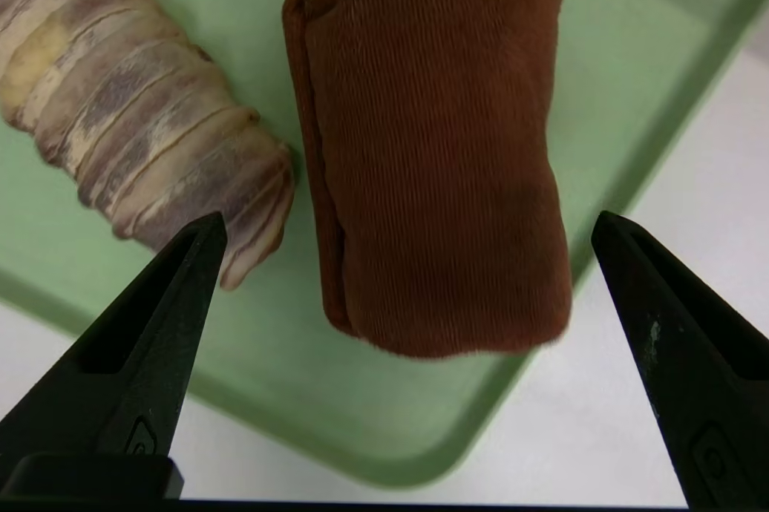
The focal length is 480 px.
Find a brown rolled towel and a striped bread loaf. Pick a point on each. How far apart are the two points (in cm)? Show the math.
Brown rolled towel: at (436, 162), depth: about 12.6 cm
Striped bread loaf: at (110, 104), depth: about 14.7 cm
Gap across the image: about 9.9 cm
Depth gap = 14.7 - 12.6 = 2.1 cm
Straight-line distance = sqrt(gap across the image^2 + depth gap^2) = sqrt(9.9^2 + 2.1^2) = 10.1 cm
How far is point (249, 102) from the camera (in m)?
0.187
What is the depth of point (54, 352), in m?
0.217
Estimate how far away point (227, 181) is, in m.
0.155
